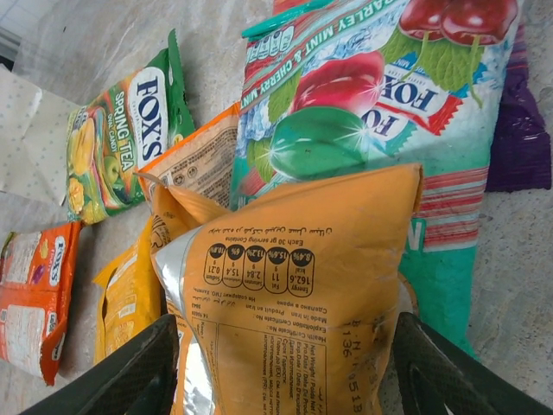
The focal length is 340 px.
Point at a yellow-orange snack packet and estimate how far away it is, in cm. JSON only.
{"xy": [287, 281], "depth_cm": 9.1}
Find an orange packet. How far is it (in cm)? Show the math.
Pixel: (37, 261)
Edges: (22, 369), (42, 231)
Size in pixels = sqrt((42 - 22)^2 + (369 - 231)^2) = 139 px
True size: about 12.3 cm
Distance from the camera = focal length * true size / size in pixels = 340 * 12.3 / 139 = 30.1 cm
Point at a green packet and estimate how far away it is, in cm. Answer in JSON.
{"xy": [130, 125], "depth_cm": 28.0}
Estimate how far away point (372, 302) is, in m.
0.088
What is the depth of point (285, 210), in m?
0.100
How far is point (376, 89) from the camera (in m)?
0.119
